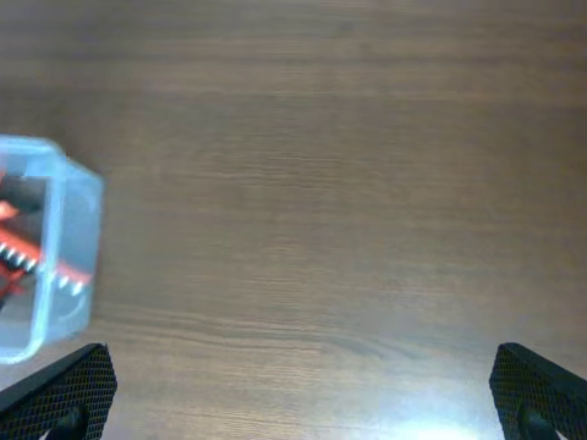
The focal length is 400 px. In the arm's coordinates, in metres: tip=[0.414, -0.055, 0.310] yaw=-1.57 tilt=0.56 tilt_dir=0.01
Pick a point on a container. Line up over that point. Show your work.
Container: at (69, 262)
Spot straight below the gripper: (299, 294)
Gap right in the picture ≈ -0.213 m
Gap up in the picture ≈ 0.029 m
Picture right, in the arm's axes = (cos(yaw), sin(yaw)) = (cos(-1.57), sin(-1.57)) = (0.001, -1.000)
Picture up, in the arm's axes = (-sin(yaw), cos(yaw)) = (1.000, 0.001)
Move = gap right * picture right + gap up * picture up = -0.213 * (0.001, -1.000) + 0.029 * (1.000, 0.001) = (0.029, 0.213) m
Goal = tip + move = (0.414, -0.055) + (0.029, 0.213) = (0.443, 0.158) m
Length of the move = sqrt(0.029^2 + 0.213^2) = 0.215 m
Lined up before the move (within 0.02 m)? 0.215 >= 0.02, so no
